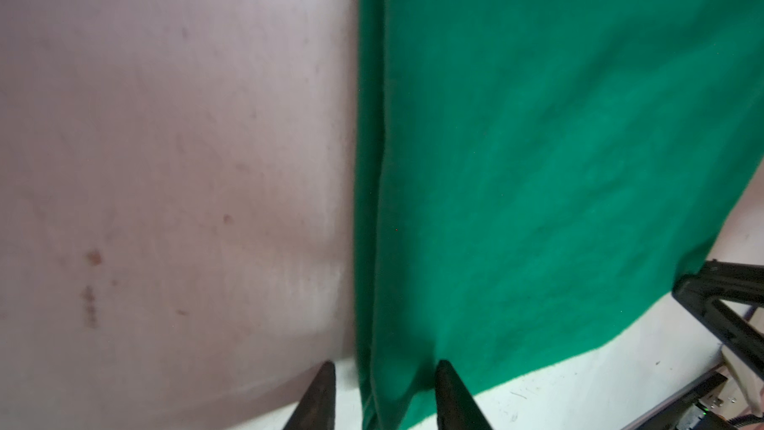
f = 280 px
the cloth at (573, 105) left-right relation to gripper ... Right
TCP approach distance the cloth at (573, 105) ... 2.2 centimeters
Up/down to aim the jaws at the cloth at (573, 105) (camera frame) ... Up
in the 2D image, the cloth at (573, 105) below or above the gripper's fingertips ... Above
